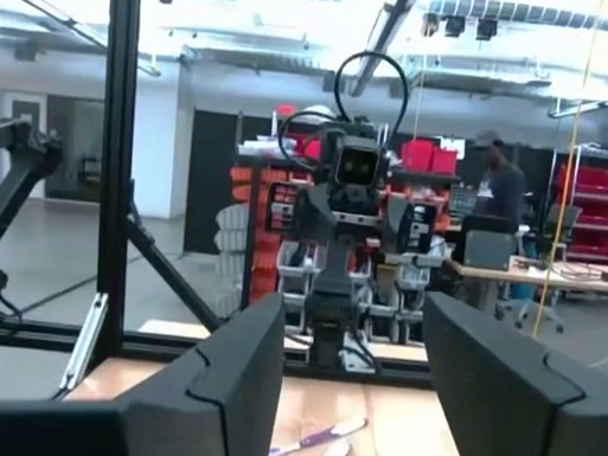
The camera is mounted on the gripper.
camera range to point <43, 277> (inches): 143
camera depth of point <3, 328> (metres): 0.76
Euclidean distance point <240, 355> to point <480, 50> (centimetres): 486
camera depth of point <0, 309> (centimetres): 88
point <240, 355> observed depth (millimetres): 72
